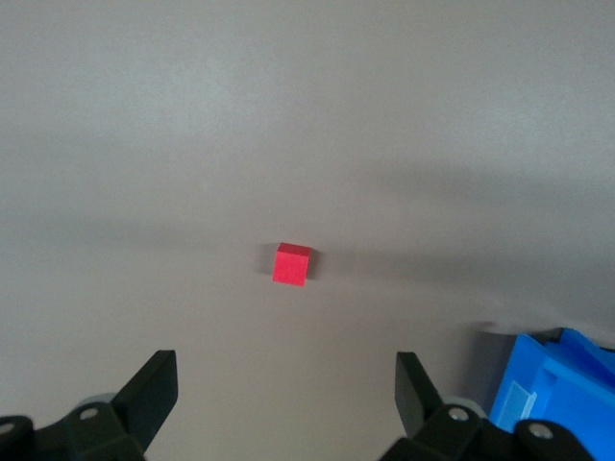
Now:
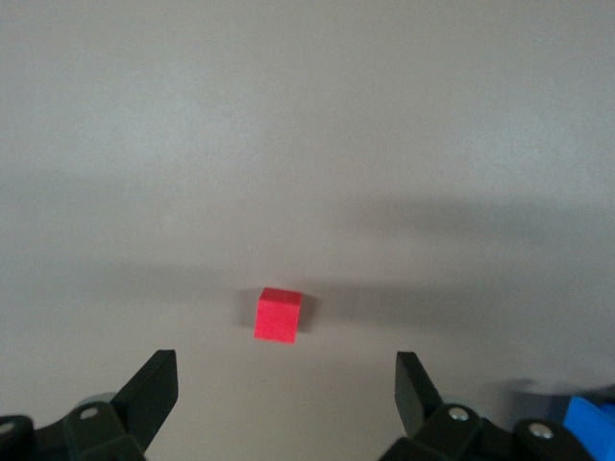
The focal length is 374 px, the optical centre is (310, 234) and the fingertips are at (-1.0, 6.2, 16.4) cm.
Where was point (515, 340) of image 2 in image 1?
[481, 291]
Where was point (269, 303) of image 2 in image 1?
[285, 255]
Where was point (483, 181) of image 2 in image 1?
[481, 157]
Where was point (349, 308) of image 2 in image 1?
[348, 261]
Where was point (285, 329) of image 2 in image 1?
[297, 275]
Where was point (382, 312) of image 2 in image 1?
[376, 264]
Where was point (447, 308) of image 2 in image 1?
[429, 263]
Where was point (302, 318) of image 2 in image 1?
[310, 267]
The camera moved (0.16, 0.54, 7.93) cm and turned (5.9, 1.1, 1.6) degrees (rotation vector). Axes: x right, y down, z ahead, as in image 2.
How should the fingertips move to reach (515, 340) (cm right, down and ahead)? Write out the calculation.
Same point in image 1: (481, 291)
Lens distortion: small
With the camera's turn undone = (481, 291) rotated by (-5.9, -1.1, -1.6) degrees = (478, 326)
Parallax in x = 478 − 515 = -37 px
Pixels from centre = 478 − 310 = 168 px
Depth = (focal length × move right − pixels from centre × move ahead) ÷ parallax = (374 × 0.16 − 168 × 7.93) ÷ (-37) = (59.84 − 1332.24) ÷ (-37) = -1272.4 ÷ (-37) = 34.4 cm
Right of the camera ≈ 19.1 cm
Down from the camera ≈ 9.8 cm
From the fingertips = (right, down, depth) − fingertips = (19.1, 9.8, 34.4) − (-1.0, 6.2, 16.4) = (20.1, 3.6, 18.0) cm
Is that point where the fingertips would close? no
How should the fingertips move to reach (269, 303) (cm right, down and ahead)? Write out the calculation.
Same point in image 1: (285, 255)
Lens distortion: small
With the camera's turn undone = (285, 255) rotated by (-5.9, -1.1, -1.6) degrees = (279, 295)
Parallax in x = 279 − 269 = 10 px
Pixels from centre = 279 − 310 = -31 px
Depth = (focal length × move right − pixels from centre × move ahead) ÷ parallax = (374 × 0.16 − (-31) × 7.93) ÷ 10 = (59.84 − (-245.83)) ÷ 10 = 305.67 ÷ 10 = 30.6 cm
Right of the camera = (x − centre x) × depth ÷ focal length = (269 − 310) × 30.6 ÷ 374 = -3.4 cm
Down from the camera = (y − centre y) × depth ÷ focal length = (303 − 234) × 30.6 ÷ 374 = 5.6 cm
From the fingertips = (right, down, depth) − fingertips = (-3.4, 5.6, 30.6) − (-1.0, 6.2, 16.4) = (-2.4, -0.6, 14.2) cm
Is that point where the fingertips would close? no
